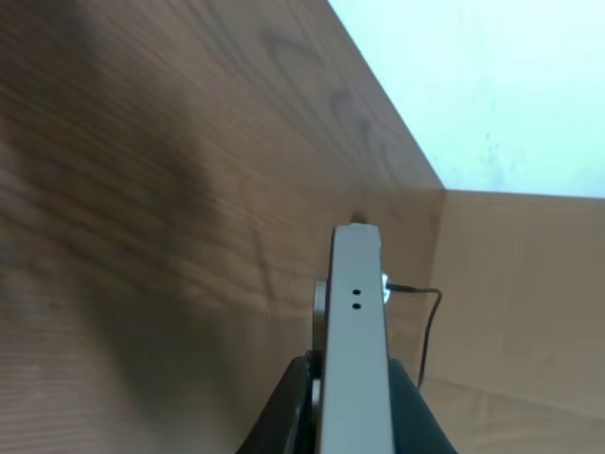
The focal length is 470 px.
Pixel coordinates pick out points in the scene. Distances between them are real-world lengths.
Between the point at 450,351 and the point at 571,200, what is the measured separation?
1.304 feet

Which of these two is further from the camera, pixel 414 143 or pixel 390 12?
pixel 414 143

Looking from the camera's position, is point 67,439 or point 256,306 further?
point 256,306

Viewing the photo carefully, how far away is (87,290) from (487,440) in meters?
0.812

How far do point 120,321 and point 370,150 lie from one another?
17.16 inches

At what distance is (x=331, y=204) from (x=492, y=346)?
0.534 metres

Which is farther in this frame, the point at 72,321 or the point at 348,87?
the point at 348,87

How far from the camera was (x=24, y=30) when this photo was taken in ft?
0.873

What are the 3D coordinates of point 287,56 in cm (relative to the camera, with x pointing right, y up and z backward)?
(-1.4, 17.3, -47.2)

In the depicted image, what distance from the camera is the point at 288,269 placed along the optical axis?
515mm

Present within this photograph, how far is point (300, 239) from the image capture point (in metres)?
0.530

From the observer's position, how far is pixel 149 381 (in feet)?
1.198

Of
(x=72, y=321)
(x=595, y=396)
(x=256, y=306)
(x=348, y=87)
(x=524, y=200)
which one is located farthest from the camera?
(x=524, y=200)

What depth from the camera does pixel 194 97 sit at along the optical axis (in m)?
0.372

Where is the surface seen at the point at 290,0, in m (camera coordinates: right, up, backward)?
(-0.011, 0.227, -0.465)

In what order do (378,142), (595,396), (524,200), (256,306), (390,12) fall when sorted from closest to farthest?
(256,306), (390,12), (378,142), (595,396), (524,200)

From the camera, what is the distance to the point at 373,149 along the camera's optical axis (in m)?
0.673

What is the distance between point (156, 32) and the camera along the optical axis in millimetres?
337

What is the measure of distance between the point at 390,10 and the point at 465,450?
2.599ft

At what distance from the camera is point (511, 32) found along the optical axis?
49.9 centimetres

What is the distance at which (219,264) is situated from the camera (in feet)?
1.368

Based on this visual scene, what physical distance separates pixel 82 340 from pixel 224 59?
0.239 metres

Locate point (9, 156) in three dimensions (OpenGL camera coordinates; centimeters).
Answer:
(-15.5, 3.8, -26.7)
